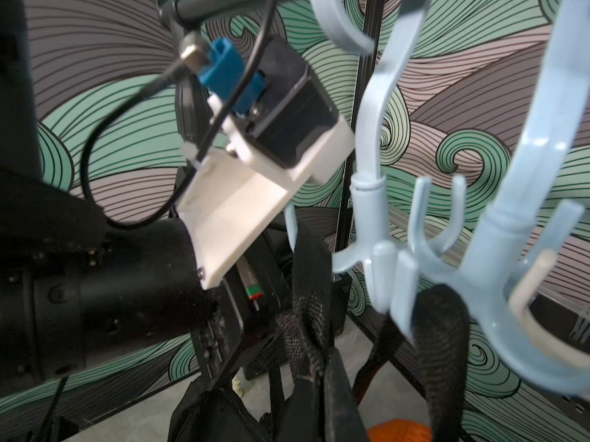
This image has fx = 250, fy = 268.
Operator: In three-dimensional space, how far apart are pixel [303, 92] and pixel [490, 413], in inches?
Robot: ~28.9 inches
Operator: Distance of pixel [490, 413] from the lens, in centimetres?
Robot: ~51.3 centimetres
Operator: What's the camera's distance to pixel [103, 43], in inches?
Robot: ~15.9 inches
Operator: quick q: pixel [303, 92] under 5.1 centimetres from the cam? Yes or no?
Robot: no
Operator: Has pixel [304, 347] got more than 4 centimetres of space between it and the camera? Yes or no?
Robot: yes
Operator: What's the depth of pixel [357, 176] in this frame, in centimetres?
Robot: ~11.1 centimetres
